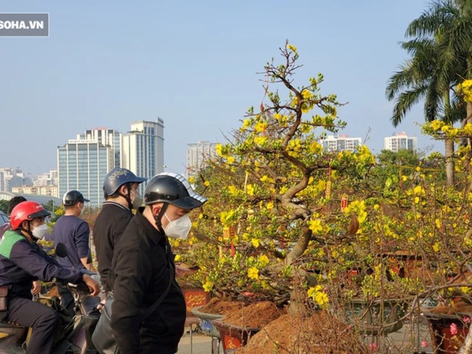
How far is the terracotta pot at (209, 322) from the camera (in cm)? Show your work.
Edges: (192, 308), (219, 338)
True size ≈ 35.6 cm
Apparent size = √((219 − 192)² + (338 − 308)²) = 40 px
Focal length ≈ 690 px
Depth = focal length × true size ÷ apparent size = 690 × 35.6 ÷ 40 = 614.1 cm
